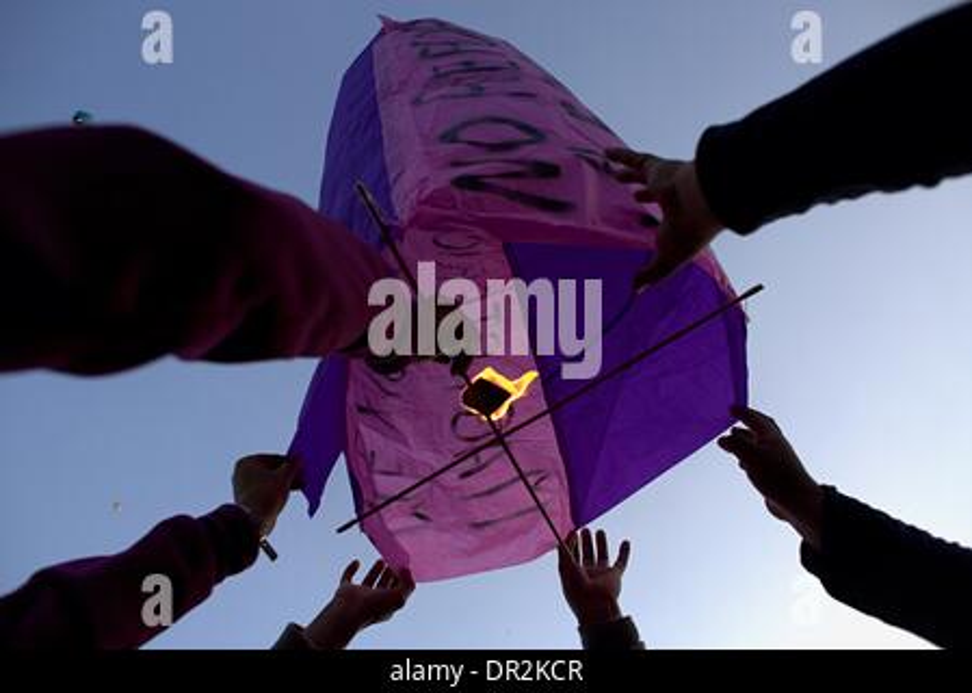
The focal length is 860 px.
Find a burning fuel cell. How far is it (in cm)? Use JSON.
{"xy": [494, 393], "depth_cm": 123.9}
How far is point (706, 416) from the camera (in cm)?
126.6
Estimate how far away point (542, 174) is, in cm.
113.3
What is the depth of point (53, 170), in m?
0.66
